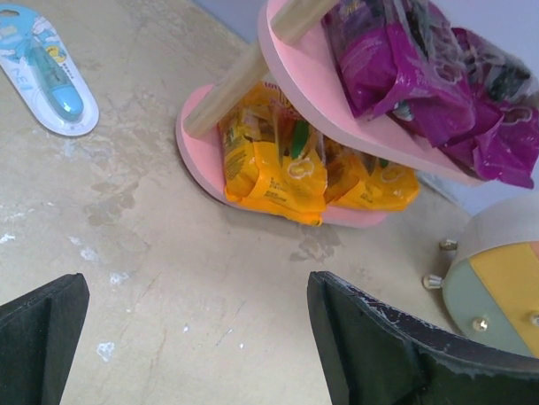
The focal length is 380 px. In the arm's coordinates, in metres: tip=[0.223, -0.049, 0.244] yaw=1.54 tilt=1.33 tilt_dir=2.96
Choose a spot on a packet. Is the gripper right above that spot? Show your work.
Packet: at (18, 33)
Where the gripper would land: (67, 347)
Gap right in the image ≈ -0.108 m
Gap up in the image ≈ 0.311 m
Image right, in the arm's axes = (cos(yaw), sin(yaw)) = (cos(1.54), sin(1.54)) = (0.031, 1.000)
Image up, in the arm's axes = (-sin(yaw), cos(yaw)) = (-1.000, 0.031)
Move = gap right * image right + gap up * image up = -0.108 * (0.031, 1.000) + 0.311 * (-1.000, 0.031) = (-0.314, -0.098) m
Target = tip + move = (0.223, -0.049) + (-0.314, -0.098) = (-0.091, -0.147) m
Distance to move = sqrt((-0.314)^2 + (-0.098)^2) = 0.329 m
Lined up (within 0.02 m)? 0.329 >= 0.02, so no
